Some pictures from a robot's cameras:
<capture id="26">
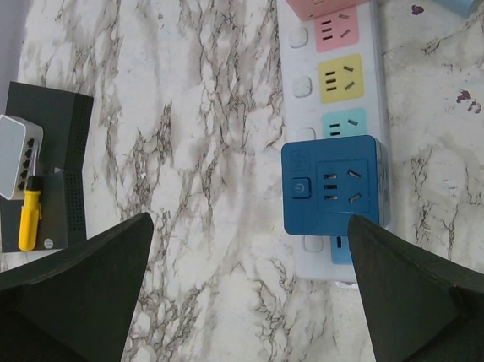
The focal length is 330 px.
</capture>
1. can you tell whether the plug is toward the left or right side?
right
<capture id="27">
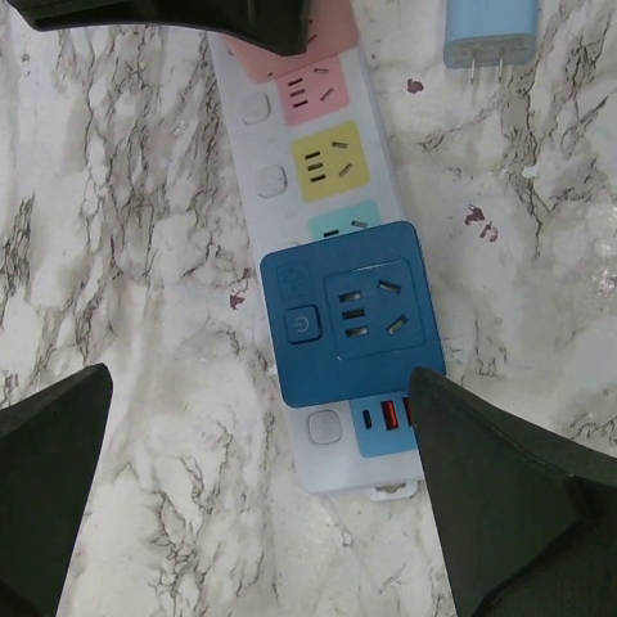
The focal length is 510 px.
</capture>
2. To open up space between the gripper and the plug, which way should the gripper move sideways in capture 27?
left
